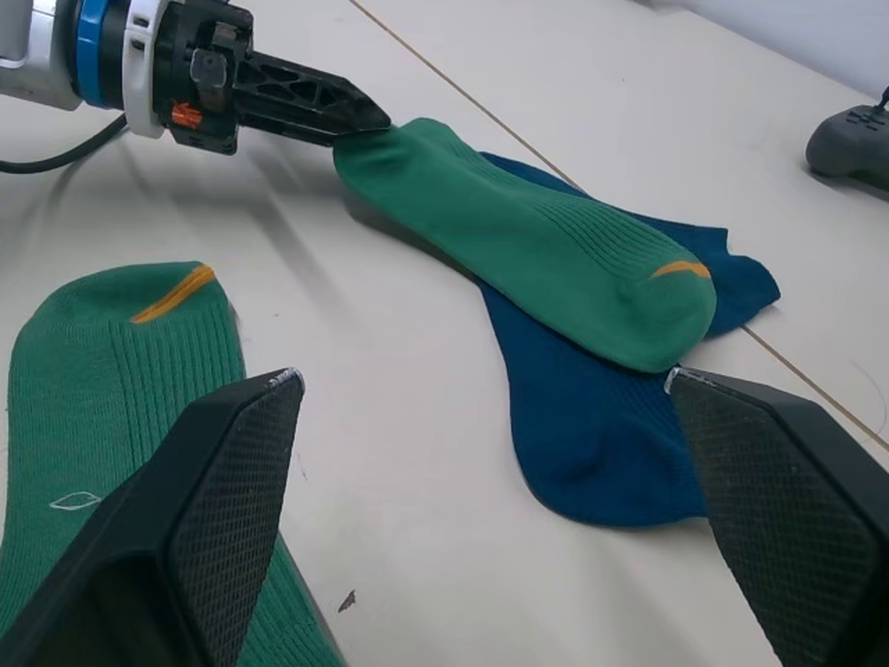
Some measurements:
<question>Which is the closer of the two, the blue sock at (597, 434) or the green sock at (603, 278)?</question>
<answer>the blue sock</answer>
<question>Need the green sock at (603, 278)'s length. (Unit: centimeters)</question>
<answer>around 20.5 centimeters</answer>
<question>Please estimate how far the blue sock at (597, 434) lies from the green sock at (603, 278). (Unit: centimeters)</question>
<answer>around 8.3 centimeters</answer>
